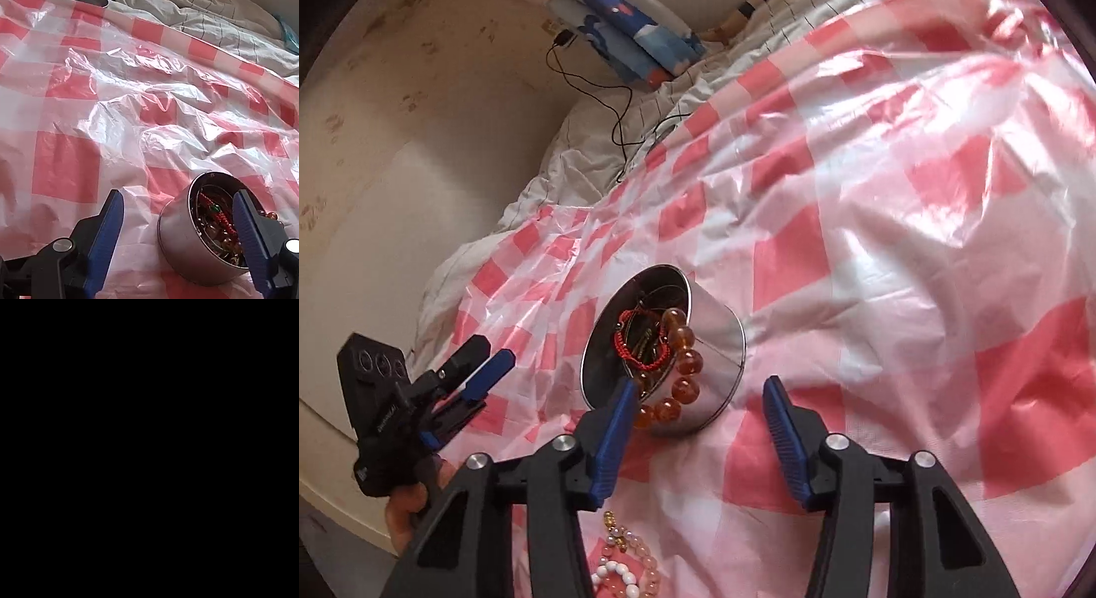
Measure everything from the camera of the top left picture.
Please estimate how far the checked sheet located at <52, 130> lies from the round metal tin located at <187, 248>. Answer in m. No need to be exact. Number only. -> 0.14
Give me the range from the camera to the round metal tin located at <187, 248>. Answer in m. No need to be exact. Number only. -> 0.19
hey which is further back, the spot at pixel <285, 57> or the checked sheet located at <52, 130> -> spot at pixel <285, 57>
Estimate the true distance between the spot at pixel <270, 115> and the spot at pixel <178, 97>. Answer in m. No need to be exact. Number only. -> 0.22
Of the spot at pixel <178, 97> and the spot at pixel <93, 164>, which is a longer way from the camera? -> spot at pixel <178, 97>
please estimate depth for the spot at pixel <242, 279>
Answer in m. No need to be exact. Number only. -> 0.21
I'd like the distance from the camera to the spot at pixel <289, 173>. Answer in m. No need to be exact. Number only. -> 0.36
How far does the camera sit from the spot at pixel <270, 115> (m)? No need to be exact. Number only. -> 0.47
